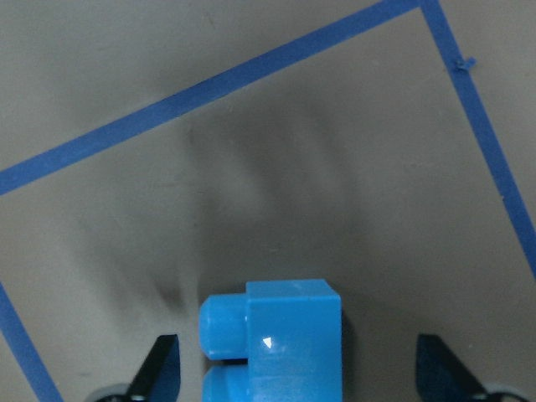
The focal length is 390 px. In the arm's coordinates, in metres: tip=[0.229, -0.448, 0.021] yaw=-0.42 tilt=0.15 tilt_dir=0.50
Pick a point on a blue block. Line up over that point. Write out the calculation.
Blue block: at (281, 326)
Where the gripper would land: (300, 341)
Error right in the image ≈ -0.008 m
Error up in the image ≈ 0.008 m
Image right, in the arm's axes = (cos(yaw), sin(yaw)) = (cos(-0.42), sin(-0.42)) = (0.913, -0.408)
Image up, in the arm's axes = (-sin(yaw), cos(yaw)) = (0.408, 0.913)
Move = error right · image right + error up · image up = -0.008 · (0.913, -0.408) + 0.008 · (0.408, 0.913) = (-0.004, 0.011) m
New position = tip + move = (0.229, -0.448) + (-0.004, 0.011) = (0.225, -0.437) m
Distance to move = √((-0.004)² + 0.011²) = 0.012 m
Already lined up (within 0.02 m)? 0.012 < 0.02, so yes
